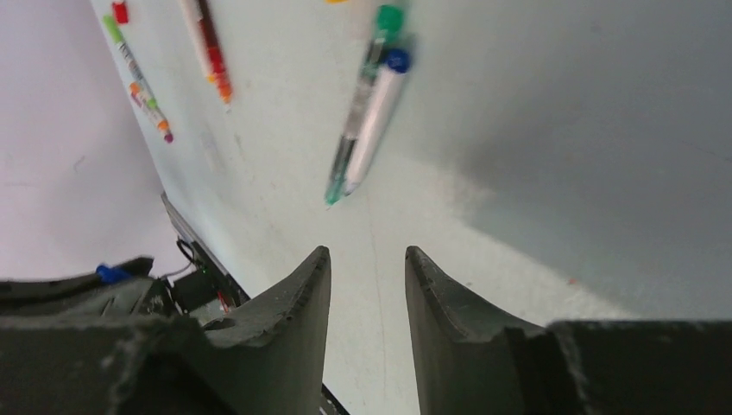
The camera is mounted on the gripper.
As viewed by the camera, the gripper fingers sit, relative to the stubby blue pen cap at pixel x=397, y=62, on the left.
Shifting the green pen at pixel x=389, y=16 onto where the stubby blue pen cap at pixel x=397, y=62 is means going, along the camera's axes, 0.003 meters to the right, 0.015 meters down and 0.004 meters forward.
